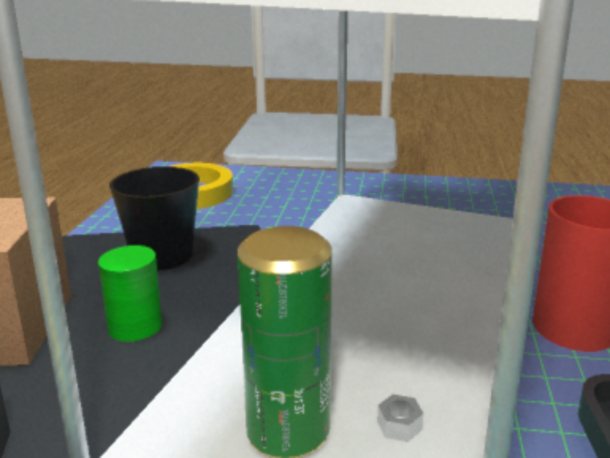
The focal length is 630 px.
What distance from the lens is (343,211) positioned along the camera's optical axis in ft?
2.372

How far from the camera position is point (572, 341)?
0.509m

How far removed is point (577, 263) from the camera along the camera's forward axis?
0.481 meters

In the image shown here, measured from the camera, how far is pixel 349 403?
1.423 feet

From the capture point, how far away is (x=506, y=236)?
65.9 centimetres

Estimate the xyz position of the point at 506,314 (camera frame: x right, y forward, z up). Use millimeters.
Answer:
(76, 236, -32)

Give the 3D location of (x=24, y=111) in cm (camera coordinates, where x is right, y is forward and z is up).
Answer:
(-12.5, 28.7, 5.3)

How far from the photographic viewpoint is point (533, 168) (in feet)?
0.683

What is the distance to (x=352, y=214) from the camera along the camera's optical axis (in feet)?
2.345

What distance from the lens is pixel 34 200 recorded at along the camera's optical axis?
0.998 ft

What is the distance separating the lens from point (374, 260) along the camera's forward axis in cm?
61.5

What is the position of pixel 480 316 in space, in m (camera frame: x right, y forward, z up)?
(0.148, 0.525, -0.073)
